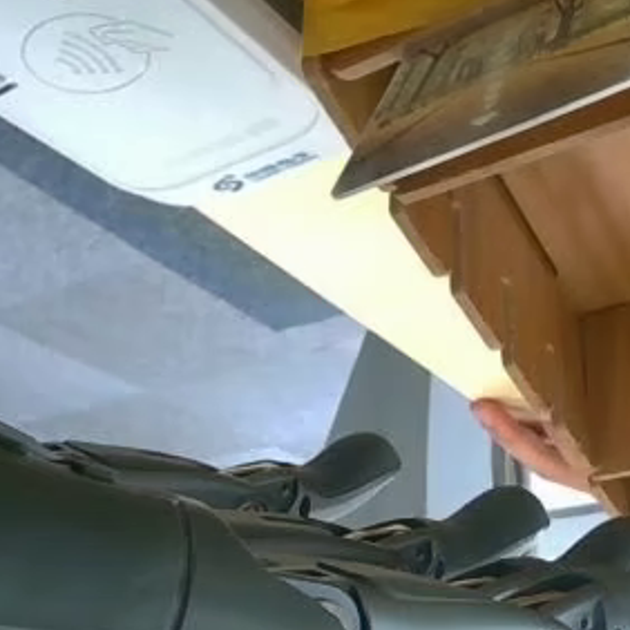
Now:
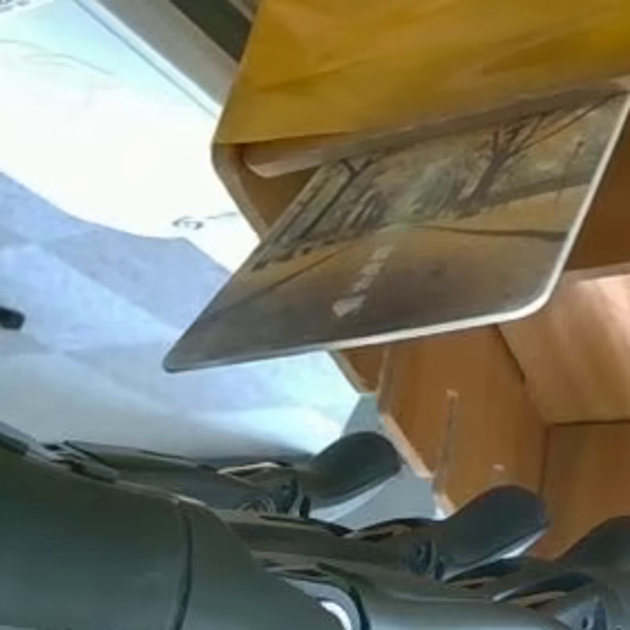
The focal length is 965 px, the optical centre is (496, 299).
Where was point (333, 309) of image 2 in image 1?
[473, 123]
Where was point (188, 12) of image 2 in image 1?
out of view
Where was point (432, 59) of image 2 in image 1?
out of view
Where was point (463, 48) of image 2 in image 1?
out of view
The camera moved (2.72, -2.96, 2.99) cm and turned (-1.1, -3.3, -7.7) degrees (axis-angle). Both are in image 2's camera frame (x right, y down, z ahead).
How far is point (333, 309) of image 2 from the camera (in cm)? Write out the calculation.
Match in image 1: (473, 123)
Lens distortion: small
Without the rotation = (473, 123) rotated by (1.1, 3.3, 7.7) degrees = (554, 106)
Parallax in x = 554 - 333 = 221 px
Pixels from centre = 554 - 496 = 58 px
Depth = (focal length × move right - pixels from centre × move ahead) / parallax = (965 × 2.72 - 58 × 2.99) / 221 = (2624.8 - 173.42) / 221 = 2451.38 / 221 = 11.1 cm
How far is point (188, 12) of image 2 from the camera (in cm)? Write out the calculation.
Match in image 1: out of view, so can't triangulate
Depth by eye ≈ 20.4 cm
